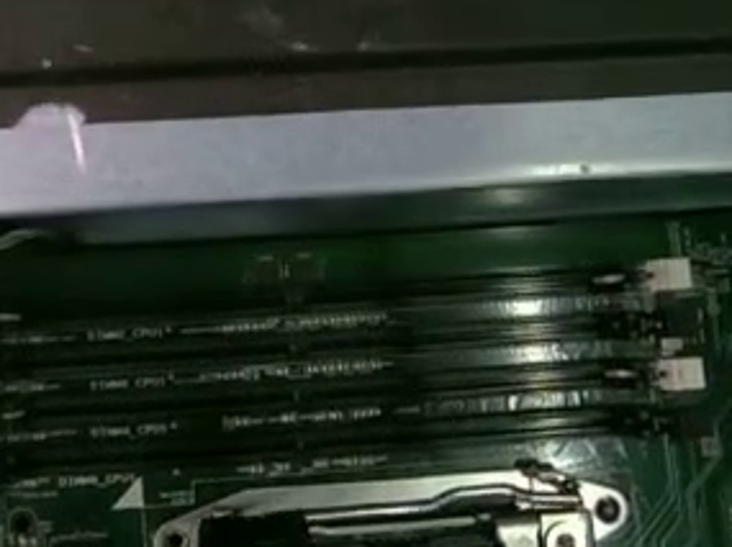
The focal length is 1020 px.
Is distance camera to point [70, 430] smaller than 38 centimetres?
yes
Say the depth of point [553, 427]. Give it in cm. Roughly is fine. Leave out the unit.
24
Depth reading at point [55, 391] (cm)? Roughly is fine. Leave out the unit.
22
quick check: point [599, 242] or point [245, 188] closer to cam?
point [245, 188]
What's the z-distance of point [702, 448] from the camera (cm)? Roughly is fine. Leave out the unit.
25
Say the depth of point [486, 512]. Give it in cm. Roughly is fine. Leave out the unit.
23
